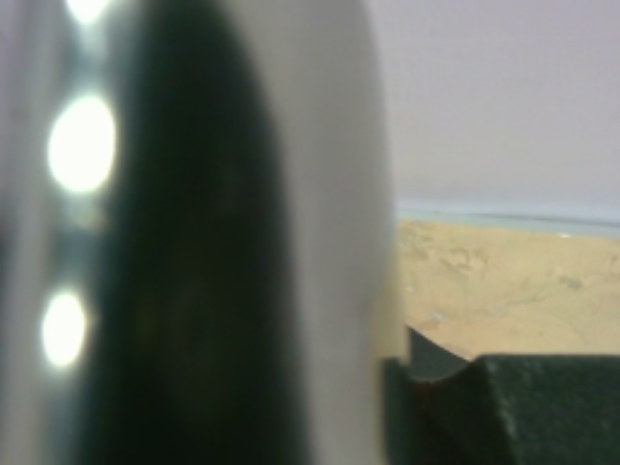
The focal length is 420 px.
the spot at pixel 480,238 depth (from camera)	21.7 inches
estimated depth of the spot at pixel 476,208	22.8 inches
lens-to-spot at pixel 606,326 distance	17.7 inches
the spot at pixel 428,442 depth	1.2 inches
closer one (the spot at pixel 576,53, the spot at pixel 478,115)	the spot at pixel 576,53
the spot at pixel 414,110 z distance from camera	19.6 inches
